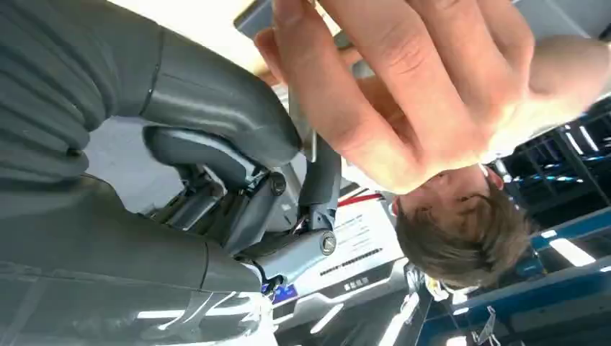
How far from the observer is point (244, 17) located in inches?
16.79
